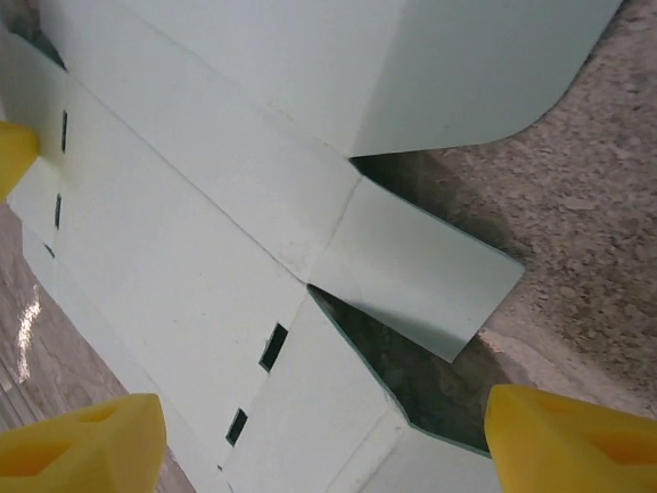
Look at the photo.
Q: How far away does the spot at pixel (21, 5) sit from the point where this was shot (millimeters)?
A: Roughly 215 millimeters
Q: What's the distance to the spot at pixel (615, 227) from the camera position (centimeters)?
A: Roughly 9.6 centimeters
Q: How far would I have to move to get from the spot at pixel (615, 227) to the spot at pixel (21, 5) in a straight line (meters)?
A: Roughly 0.271 meters
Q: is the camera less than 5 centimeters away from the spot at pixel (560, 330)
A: No
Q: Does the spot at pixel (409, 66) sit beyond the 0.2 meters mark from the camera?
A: No
